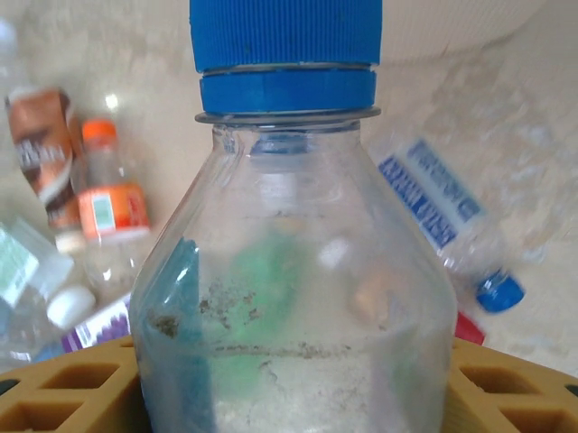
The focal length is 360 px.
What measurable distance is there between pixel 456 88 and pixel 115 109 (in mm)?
347

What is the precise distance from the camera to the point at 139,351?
61 millimetres

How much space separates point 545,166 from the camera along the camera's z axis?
0.297m

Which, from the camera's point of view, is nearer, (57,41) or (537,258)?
(537,258)

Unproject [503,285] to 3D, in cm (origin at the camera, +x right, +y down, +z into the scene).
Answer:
(16.0, 5.3, 26.1)

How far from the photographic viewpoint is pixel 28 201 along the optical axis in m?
0.398

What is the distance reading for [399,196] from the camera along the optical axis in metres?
0.263

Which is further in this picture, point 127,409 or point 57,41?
point 57,41

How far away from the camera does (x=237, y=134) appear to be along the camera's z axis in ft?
0.213

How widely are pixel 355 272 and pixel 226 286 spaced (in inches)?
0.81

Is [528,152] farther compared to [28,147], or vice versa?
[28,147]

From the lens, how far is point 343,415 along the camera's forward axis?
0.052m

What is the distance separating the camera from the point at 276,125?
6.2cm

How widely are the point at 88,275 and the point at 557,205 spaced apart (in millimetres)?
447

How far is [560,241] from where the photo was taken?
11.43 inches

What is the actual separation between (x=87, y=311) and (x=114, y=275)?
0.042 metres

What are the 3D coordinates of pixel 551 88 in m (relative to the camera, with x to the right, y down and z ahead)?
(0.226, -0.107, 0.301)
